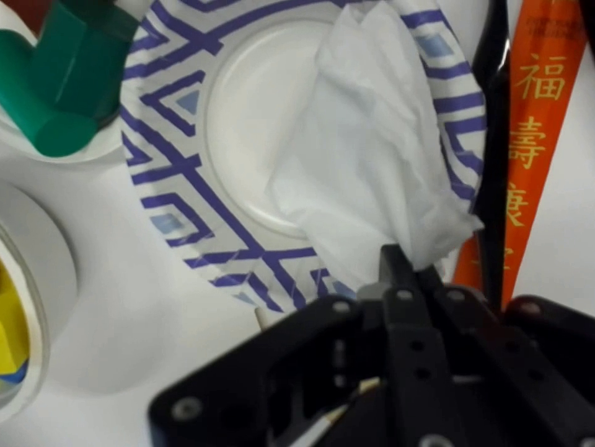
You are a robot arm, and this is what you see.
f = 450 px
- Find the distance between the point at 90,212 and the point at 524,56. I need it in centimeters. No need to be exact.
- 23 cm.
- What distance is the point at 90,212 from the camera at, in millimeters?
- 263 mm.
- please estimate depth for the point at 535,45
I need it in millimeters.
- 168 mm.
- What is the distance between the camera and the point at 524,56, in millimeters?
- 170 mm.
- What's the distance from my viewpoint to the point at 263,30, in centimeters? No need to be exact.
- 19 cm.
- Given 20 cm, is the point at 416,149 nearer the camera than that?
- Yep.
